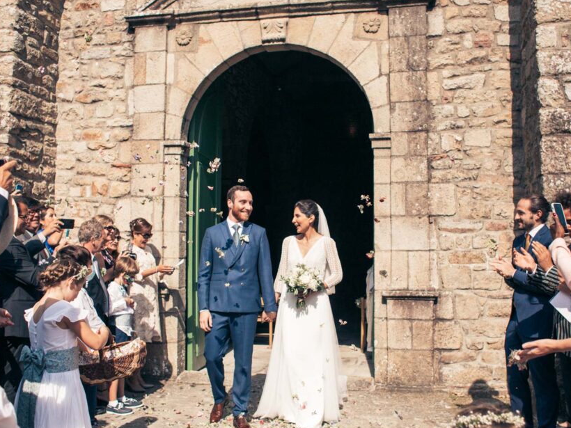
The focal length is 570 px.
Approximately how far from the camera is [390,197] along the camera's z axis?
607cm

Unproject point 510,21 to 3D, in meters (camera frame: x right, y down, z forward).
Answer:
(2.40, -2.06, 6.07)

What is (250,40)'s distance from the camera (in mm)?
6529

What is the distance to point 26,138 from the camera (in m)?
6.53

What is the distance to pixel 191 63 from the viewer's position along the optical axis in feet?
21.8

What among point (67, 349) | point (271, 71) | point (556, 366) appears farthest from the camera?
point (271, 71)

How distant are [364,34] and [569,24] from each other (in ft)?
6.73

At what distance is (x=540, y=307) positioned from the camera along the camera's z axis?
4.14m

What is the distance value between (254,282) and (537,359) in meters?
2.30

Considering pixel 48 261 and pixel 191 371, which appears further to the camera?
pixel 191 371

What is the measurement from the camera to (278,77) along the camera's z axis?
1247cm

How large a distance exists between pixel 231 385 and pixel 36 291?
280cm

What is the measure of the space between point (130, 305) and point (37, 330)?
2255mm

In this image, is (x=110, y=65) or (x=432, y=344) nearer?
(x=432, y=344)

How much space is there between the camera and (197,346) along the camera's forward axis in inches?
265

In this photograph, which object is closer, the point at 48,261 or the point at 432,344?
the point at 48,261

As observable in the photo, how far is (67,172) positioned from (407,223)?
409 cm

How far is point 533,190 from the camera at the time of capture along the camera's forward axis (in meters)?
5.50

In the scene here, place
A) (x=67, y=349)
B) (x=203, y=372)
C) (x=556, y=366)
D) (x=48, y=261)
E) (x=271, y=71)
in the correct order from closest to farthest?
1. (x=67, y=349)
2. (x=48, y=261)
3. (x=556, y=366)
4. (x=203, y=372)
5. (x=271, y=71)

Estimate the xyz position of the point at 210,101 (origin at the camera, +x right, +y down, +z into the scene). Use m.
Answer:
(-0.94, -1.41, 7.16)

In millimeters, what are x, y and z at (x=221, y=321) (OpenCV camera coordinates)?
(-546, 919, 4855)

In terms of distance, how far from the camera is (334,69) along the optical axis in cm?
1308

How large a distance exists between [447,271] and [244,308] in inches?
92.3
